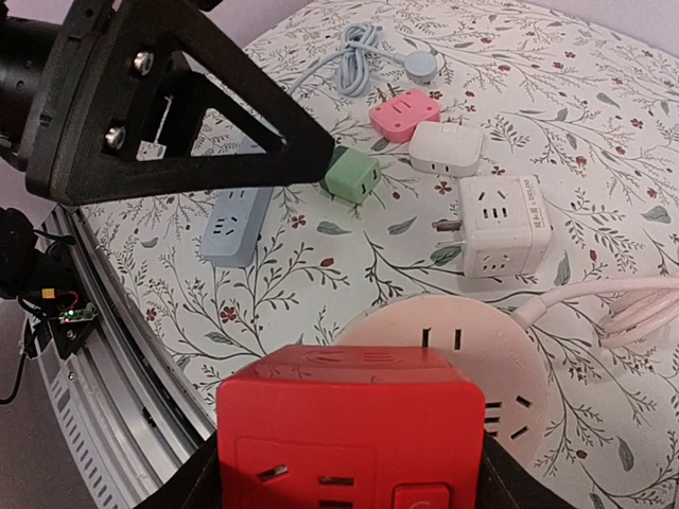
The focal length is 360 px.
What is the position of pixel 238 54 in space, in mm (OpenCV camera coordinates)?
(-29, -57, 90)

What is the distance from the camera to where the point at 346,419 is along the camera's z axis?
0.070 m

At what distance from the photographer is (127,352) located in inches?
11.97

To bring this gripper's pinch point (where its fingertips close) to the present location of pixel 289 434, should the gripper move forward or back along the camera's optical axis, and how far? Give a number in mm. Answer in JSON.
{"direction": "back", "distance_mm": 23}

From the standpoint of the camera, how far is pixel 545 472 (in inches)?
7.00

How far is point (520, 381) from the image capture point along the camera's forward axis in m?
0.123

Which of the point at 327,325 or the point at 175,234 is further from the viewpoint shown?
the point at 175,234

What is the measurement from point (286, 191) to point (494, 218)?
0.677 feet

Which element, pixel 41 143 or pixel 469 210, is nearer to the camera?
pixel 41 143

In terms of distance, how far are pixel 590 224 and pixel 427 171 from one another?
0.154 meters

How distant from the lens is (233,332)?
0.941 ft

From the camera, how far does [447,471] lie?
6.8 centimetres

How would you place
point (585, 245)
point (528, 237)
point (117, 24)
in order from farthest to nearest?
point (585, 245), point (528, 237), point (117, 24)

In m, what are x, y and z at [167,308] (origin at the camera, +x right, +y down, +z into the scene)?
(-0.167, 0.053, 0.318)

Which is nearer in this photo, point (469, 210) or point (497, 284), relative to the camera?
point (469, 210)

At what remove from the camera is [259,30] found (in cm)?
61.9

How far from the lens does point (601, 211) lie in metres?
0.253

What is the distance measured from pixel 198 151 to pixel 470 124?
0.328m

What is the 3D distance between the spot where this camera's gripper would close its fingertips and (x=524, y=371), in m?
0.077

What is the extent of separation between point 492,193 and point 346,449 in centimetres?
20.1

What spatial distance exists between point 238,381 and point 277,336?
20.8 cm

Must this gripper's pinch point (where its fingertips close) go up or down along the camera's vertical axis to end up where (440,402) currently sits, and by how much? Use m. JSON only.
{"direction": "up", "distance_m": 0.021}

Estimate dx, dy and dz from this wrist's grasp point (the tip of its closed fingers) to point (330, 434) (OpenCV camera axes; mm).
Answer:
(-3, -14, -23)

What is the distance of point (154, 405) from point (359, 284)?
0.209 metres

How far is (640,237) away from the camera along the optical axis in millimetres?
232

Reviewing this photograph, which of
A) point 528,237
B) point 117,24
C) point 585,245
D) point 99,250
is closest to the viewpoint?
point 117,24

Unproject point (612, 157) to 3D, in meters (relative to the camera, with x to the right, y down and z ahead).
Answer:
(0.264, -0.093, 0.275)
